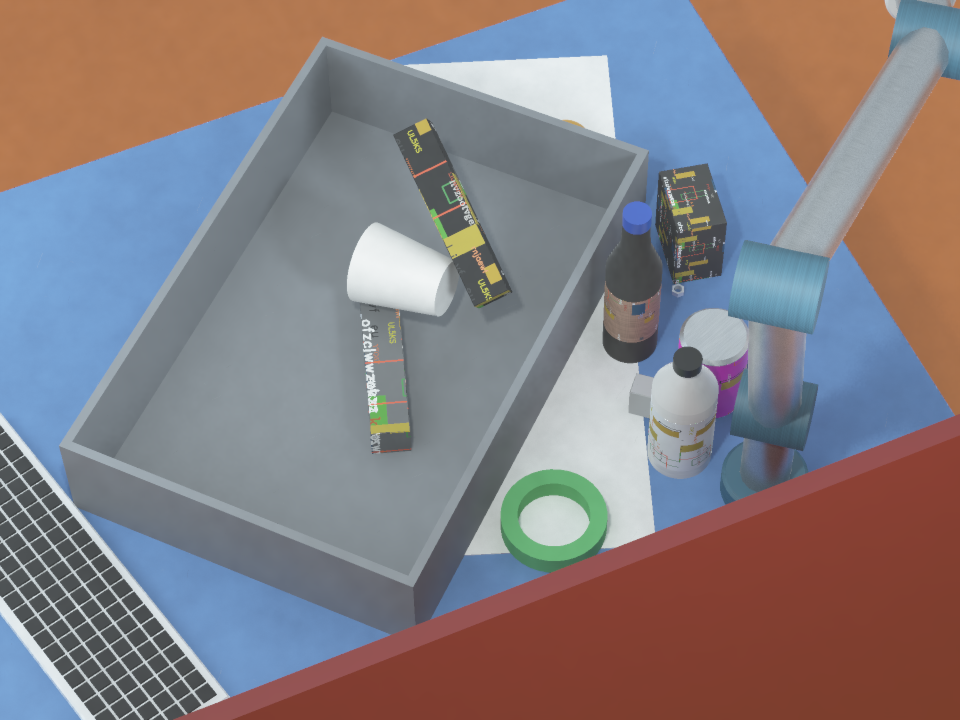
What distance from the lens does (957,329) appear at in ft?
12.331

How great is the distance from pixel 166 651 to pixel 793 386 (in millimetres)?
692

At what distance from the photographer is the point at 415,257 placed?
2898 mm

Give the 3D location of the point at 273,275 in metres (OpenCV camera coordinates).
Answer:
(-0.230, -0.094, 3.039)

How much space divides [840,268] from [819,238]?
645mm

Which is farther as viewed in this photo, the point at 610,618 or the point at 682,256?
the point at 682,256

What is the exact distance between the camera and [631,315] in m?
2.893

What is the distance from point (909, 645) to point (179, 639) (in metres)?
0.740

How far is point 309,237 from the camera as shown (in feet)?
10.064

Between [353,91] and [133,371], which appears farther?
[353,91]

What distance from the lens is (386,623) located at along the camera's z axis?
2.770 m

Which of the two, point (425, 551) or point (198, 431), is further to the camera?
point (198, 431)

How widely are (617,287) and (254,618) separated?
512mm

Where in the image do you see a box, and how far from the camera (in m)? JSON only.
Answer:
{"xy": [690, 223], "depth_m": 2.952}

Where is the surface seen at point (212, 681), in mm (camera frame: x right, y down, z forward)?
(-269, 324, 2743)

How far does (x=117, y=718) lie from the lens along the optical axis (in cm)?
272.1

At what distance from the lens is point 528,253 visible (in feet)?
10.012

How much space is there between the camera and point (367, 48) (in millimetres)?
4056
